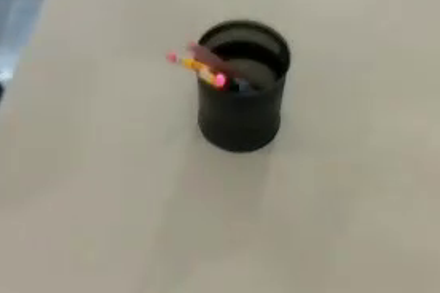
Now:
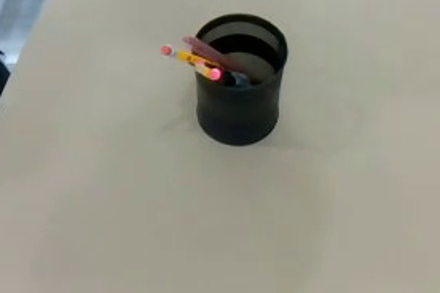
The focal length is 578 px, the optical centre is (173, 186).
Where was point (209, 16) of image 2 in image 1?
[210, 23]
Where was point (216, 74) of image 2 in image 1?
[220, 80]
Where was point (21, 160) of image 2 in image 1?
[22, 173]
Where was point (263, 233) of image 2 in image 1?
[270, 239]
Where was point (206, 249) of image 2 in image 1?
[213, 257]
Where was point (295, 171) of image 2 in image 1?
[299, 176]
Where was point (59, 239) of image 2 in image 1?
[64, 252]
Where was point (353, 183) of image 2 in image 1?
[357, 187]
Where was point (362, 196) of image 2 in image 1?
[367, 199]
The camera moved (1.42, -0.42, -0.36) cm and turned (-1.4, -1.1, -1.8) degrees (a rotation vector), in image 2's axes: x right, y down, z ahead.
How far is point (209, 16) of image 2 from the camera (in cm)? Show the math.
In image 1: (210, 23)
Lens distortion: too large to triangulate
Depth: about 62.6 cm
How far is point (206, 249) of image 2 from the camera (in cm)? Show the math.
In image 1: (213, 257)
Lens distortion: small
Corrected for the turn = (213, 257) rotated by (1.4, 1.1, 1.8) degrees = (222, 244)
Disparity in x = 222 - 206 = 16 px
Pixels from centre = 222 - 173 = 49 px
Depth = (focal length * move right - pixels from centre * move ahead) / disparity = (578 * 1.42 - 49 * (-0.36)) / 16 = (820.76 - (-17.64)) / 16 = 838.4 / 16 = 52.4 cm
